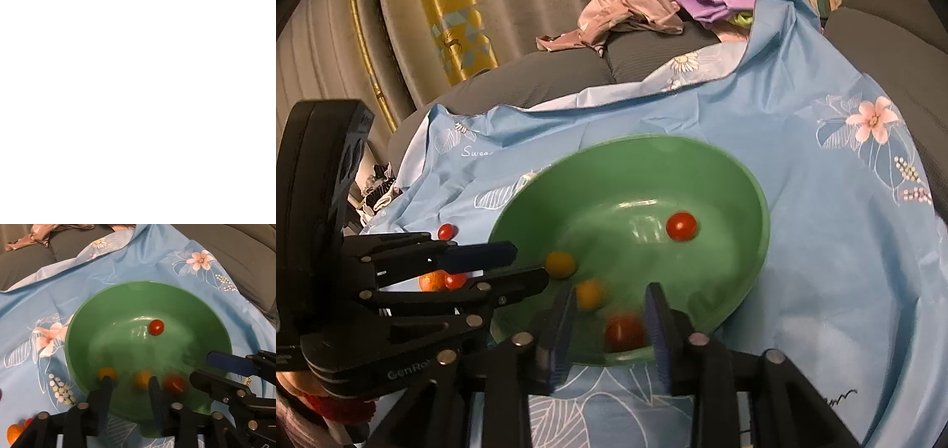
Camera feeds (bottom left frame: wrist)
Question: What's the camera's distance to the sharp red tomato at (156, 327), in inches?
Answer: Around 9.2 inches.

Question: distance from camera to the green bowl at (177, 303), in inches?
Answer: Around 8.9 inches.

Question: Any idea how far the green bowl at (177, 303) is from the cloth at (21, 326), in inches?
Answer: Around 14.4 inches.

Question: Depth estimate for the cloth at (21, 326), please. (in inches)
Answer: Around 10.1 inches.

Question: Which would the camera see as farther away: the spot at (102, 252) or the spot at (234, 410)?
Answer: The spot at (102, 252).

